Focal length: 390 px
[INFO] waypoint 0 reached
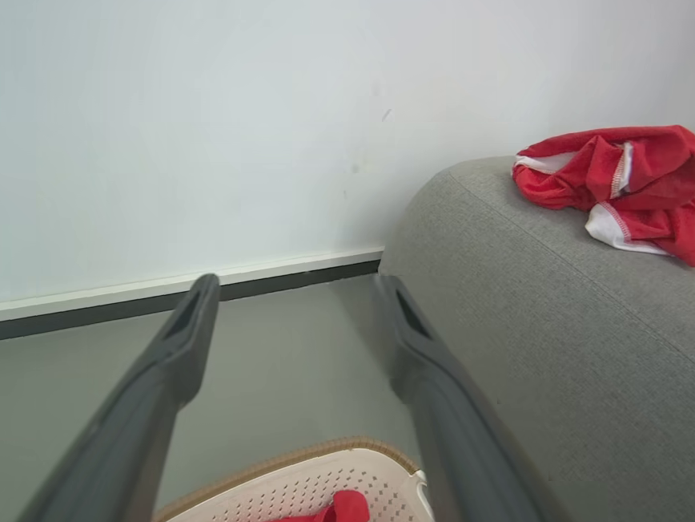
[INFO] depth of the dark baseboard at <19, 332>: 52.3 centimeters
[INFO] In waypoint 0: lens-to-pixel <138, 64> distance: 41.8 centimeters
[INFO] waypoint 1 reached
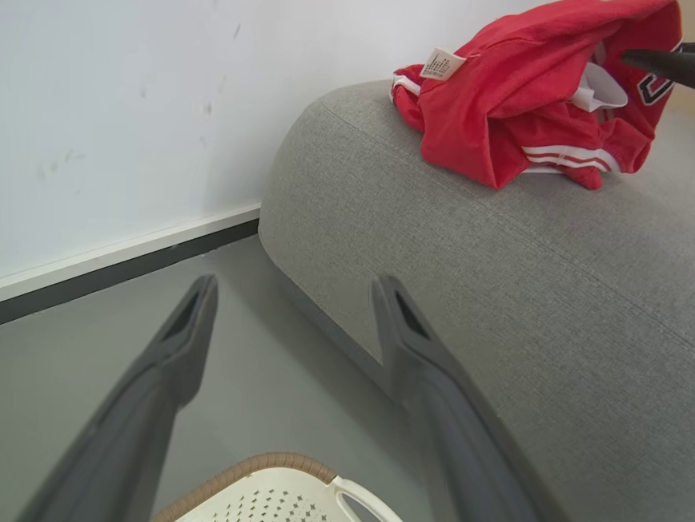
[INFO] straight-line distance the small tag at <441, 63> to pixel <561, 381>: 28.8 centimeters
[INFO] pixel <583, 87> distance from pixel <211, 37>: 39.4 centimeters
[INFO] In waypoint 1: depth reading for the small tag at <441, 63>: 34.5 centimeters
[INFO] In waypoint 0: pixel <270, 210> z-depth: 63.6 centimeters
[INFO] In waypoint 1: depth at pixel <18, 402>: 38.8 centimeters
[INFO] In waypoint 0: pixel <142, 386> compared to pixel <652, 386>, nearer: pixel <142, 386>
